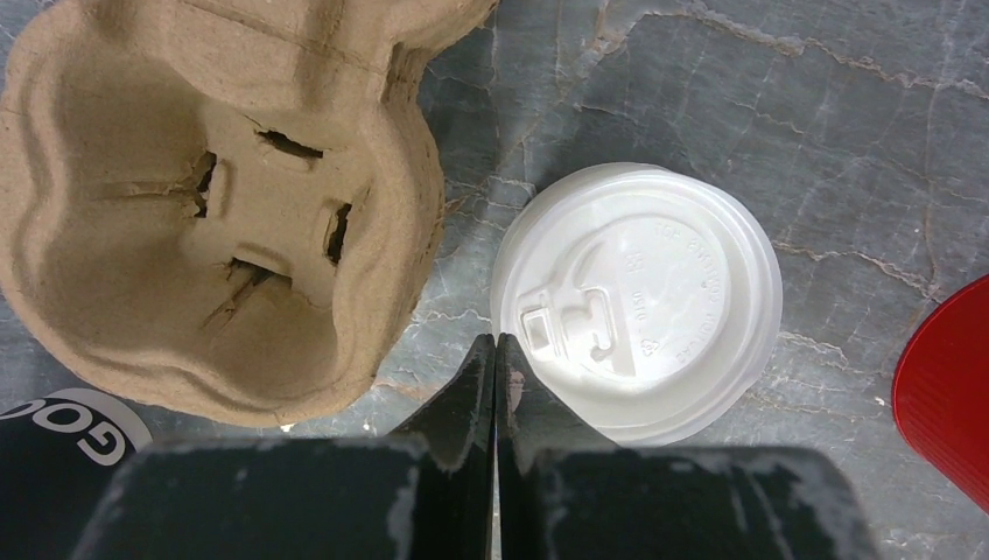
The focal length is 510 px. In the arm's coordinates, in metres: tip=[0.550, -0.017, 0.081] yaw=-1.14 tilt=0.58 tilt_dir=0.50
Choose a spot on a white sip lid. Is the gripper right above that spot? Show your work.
White sip lid: at (637, 286)
Going straight down, the gripper lands at: (504, 280)
Error right in the picture ~ 0.042 m
Error up in the picture ~ 0.015 m
Picture right, in the arm's axes = (cos(yaw), sin(yaw)) = (cos(-1.14), sin(-1.14)) = (0.418, -0.909)
Picture up, in the arm's axes = (-sin(yaw), cos(yaw)) = (0.909, 0.418)
Move = error right * picture right + error up * picture up = 0.042 * (0.418, -0.909) + 0.015 * (0.909, 0.418) = (0.031, -0.032) m
New position = tip + move = (0.550, -0.017) + (0.031, -0.032) = (0.581, -0.049) m
Distance to move = sqrt(0.031**2 + (-0.032)**2) = 0.045 m
Lined up (within 0.02 m)? 0.045 >= 0.02, so no
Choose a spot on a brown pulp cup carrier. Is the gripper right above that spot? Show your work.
Brown pulp cup carrier: at (221, 175)
Going straight down, the gripper lands at: (504, 280)
Error right in the picture ~ -0.090 m
Error up in the picture ~ 0.047 m
Picture right, in the arm's axes = (cos(yaw), sin(yaw)) = (cos(-1.14), sin(-1.14)) = (0.418, -0.909)
Picture up, in the arm's axes = (-sin(yaw), cos(yaw)) = (0.909, 0.418)
Move = error right * picture right + error up * picture up = -0.090 * (0.418, -0.909) + 0.047 * (0.909, 0.418) = (0.005, 0.101) m
New position = tip + move = (0.550, -0.017) + (0.005, 0.101) = (0.555, 0.084) m
Distance to move = sqrt(0.005**2 + 0.101**2) = 0.101 m
Lined up (within 0.02 m)? 0.101 >= 0.02, so no
